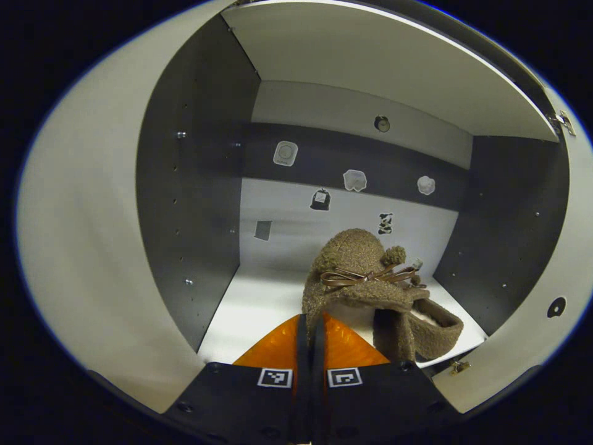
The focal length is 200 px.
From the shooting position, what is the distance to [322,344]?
0.081 meters

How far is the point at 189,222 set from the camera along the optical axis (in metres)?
0.178

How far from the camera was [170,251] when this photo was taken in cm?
14.6

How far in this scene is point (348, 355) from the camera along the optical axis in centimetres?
7.0

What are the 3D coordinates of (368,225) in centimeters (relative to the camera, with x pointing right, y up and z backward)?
(14.7, -0.6, -38.5)

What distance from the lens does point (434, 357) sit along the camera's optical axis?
0.437 ft

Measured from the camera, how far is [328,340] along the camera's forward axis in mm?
86

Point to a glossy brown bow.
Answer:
(369, 275)

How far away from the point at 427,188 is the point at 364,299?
37.1 cm

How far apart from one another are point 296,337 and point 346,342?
0.027m

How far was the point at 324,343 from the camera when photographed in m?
0.082

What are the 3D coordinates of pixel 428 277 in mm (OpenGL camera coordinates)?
(367, -172, -441)

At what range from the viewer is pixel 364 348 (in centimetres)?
7.5
